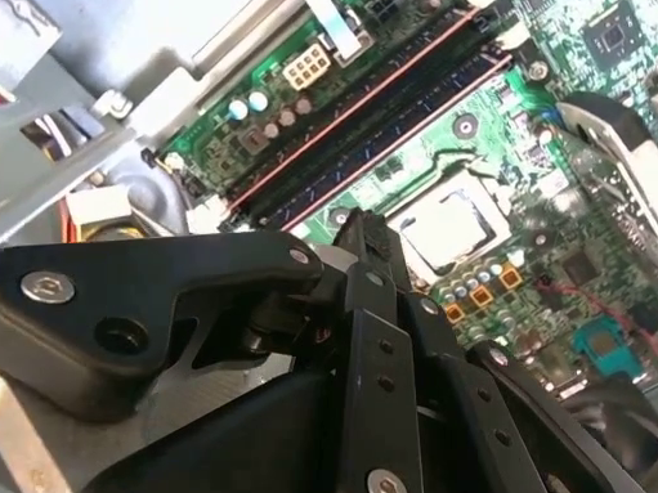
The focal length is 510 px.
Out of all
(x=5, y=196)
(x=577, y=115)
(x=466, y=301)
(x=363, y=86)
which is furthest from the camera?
(x=466, y=301)

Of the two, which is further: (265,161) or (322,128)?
(265,161)

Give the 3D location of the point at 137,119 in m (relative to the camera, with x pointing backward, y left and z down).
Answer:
(-0.244, 0.090, -0.060)

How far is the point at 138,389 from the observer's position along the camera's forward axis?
0.223 feet

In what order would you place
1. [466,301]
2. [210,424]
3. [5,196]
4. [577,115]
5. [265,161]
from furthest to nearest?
1. [466,301]
2. [265,161]
3. [577,115]
4. [5,196]
5. [210,424]

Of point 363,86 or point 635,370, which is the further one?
point 635,370

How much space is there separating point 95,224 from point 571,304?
255 millimetres

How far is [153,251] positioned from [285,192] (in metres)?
0.157

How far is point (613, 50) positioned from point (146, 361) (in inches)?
9.30

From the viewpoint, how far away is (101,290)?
0.075 meters

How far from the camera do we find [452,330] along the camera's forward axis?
0.377 feet

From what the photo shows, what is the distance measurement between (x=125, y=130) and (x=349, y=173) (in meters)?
0.108

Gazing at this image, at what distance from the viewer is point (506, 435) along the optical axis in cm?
8.0

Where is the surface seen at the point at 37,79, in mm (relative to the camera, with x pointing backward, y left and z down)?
(-215, 119, -69)

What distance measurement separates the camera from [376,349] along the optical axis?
88 mm

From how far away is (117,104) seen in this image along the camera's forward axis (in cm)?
22.8

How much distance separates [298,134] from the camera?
0.758 feet

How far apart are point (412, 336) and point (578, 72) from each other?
17.8cm

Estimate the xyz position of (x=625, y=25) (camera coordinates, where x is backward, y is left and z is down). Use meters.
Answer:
(-0.215, -0.128, -0.096)

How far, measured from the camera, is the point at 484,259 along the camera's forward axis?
266mm

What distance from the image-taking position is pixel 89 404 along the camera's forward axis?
0.217 ft

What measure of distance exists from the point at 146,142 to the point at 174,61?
0.133 ft

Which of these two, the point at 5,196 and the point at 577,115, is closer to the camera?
the point at 5,196
